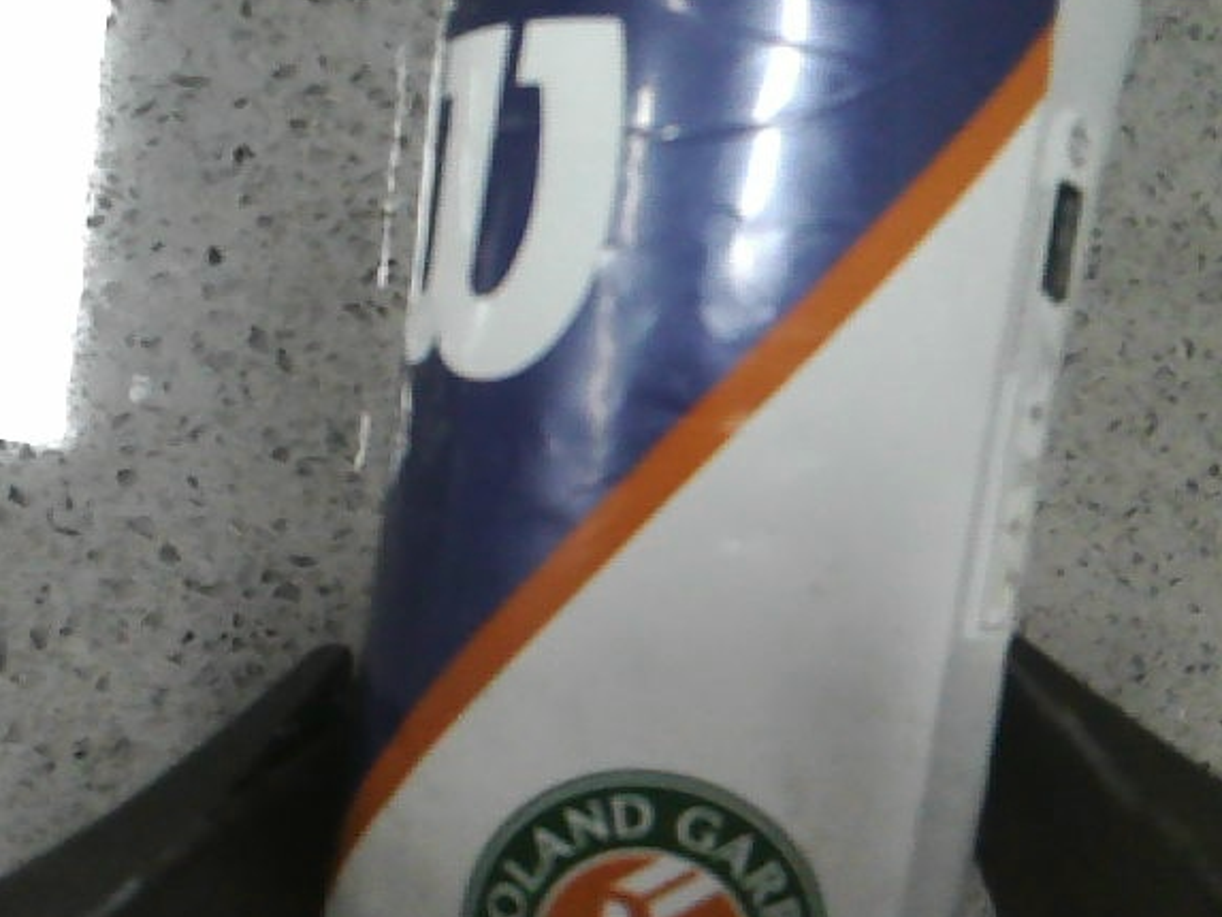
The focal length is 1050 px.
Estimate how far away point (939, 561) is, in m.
0.080
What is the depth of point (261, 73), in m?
0.133
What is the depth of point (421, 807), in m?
0.076
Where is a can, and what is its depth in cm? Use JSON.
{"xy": [760, 192], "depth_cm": 7.3}
